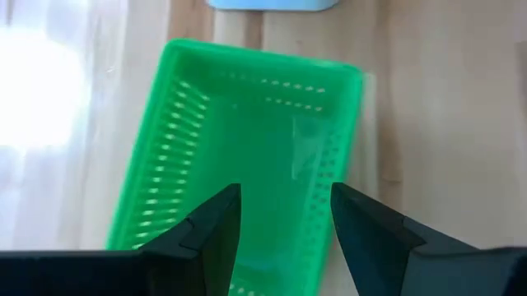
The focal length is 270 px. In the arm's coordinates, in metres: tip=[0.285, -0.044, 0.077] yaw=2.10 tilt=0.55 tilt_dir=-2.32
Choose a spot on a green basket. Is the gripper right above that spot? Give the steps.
Green basket: at (249, 120)
Spot straight below the gripper: (301, 196)
Gap right in the picture ≈ -0.037 m
Gap up in the picture ≈ 0.059 m
Picture right, in the arm's axes = (cos(yaw), sin(yaw)) = (cos(2.10), sin(2.10)) = (-0.505, 0.863)
Picture up, in the arm's axes = (-sin(yaw), cos(yaw)) = (-0.863, -0.505)
Move = gap right × picture right + gap up × picture up = -0.037 × (-0.505, 0.863) + 0.059 × (-0.863, -0.505) = (-0.032, -0.062) m
New position = tip + move = (0.285, -0.044) + (-0.032, -0.062) = (0.253, -0.106) m
Length of the move = √((-0.032)² + (-0.062)²) = 0.070 m
Lined up (within 0.02 m)? 0.070 ≥ 0.02, so no
